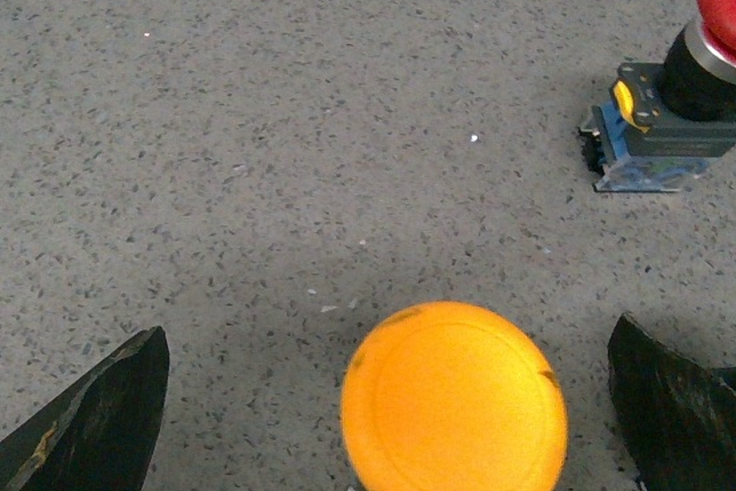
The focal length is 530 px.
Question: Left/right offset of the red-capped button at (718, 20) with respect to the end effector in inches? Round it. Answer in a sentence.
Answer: To line the gripper up with the red-capped button at (718, 20), it needs to move 4 inches to the right.

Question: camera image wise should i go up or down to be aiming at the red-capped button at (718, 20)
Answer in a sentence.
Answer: Going by the hand-eye camera, the hand must shift toward the red-capped button at (718, 20) up.

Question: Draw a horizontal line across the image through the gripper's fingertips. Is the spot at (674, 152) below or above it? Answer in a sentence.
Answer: In the image, the spot at (674, 152) is above the gripper's fingertips.

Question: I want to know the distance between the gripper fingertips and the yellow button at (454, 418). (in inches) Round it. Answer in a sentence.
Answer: The yellow button at (454, 418) sits 1 inch from the gripper's fingertips.

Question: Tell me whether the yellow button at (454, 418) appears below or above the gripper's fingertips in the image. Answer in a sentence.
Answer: The yellow button at (454, 418) appears below the gripper's fingertips in the image.

